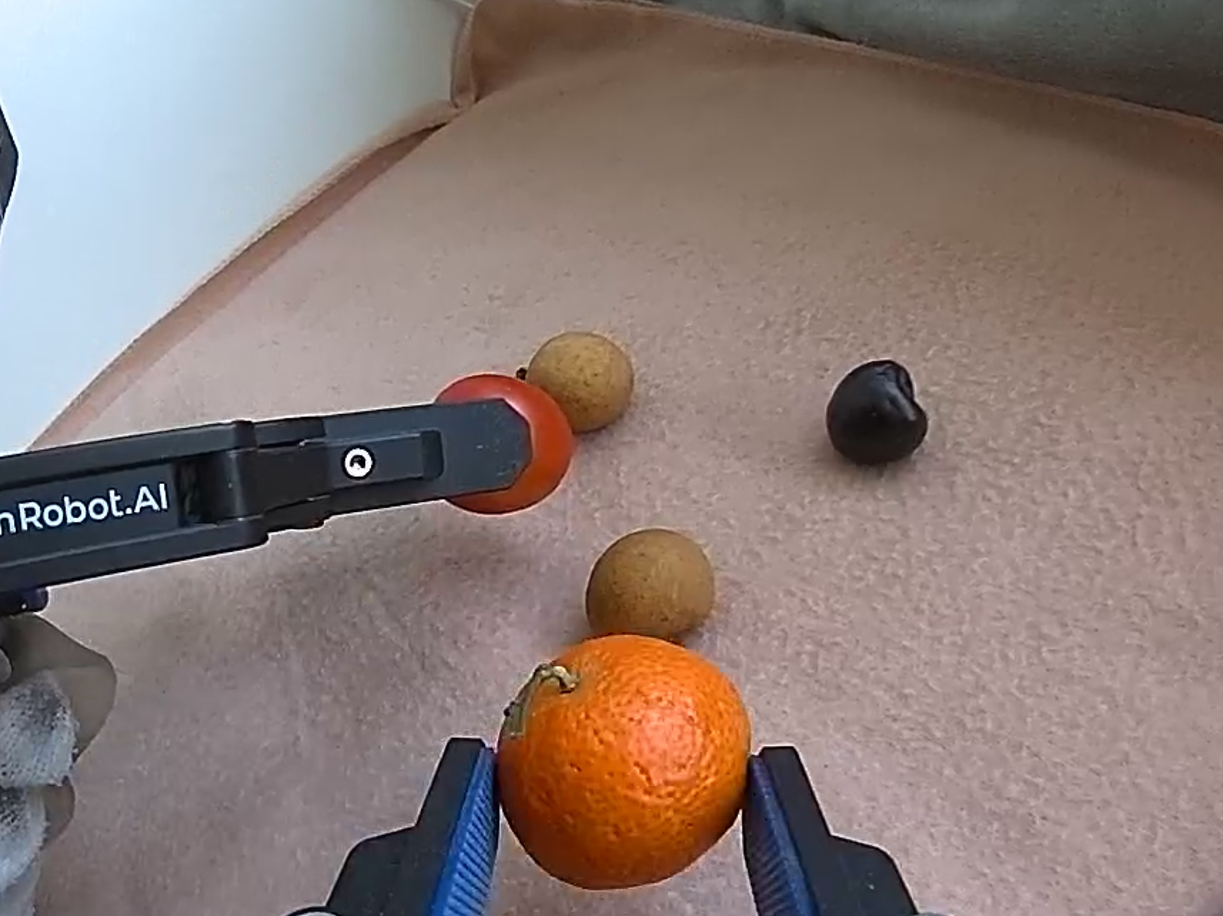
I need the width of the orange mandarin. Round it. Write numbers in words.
three centimetres

